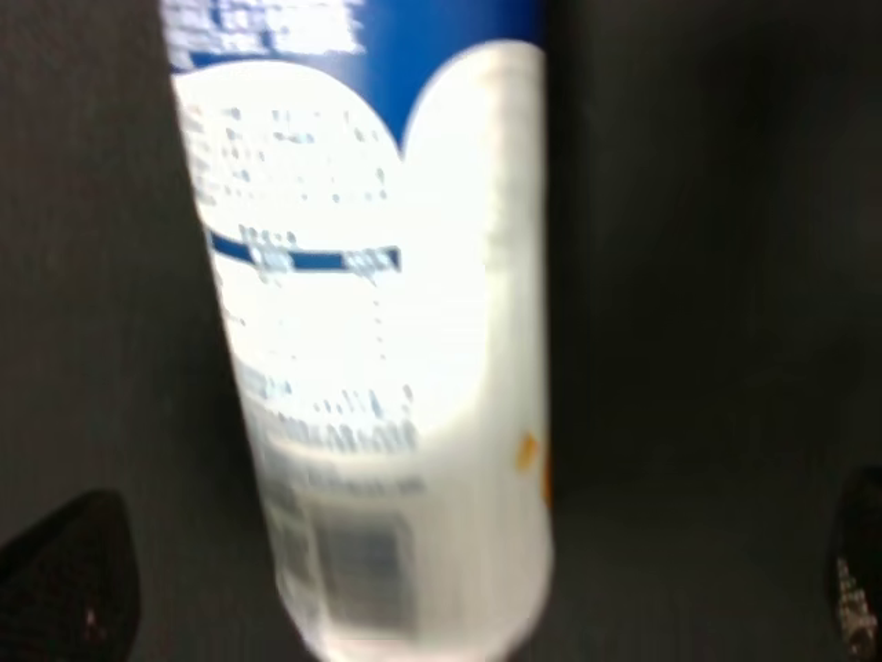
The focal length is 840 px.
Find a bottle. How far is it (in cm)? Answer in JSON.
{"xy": [363, 134], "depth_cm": 9.7}
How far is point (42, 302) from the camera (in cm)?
14.6
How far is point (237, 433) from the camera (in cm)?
16.2
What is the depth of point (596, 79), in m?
0.14
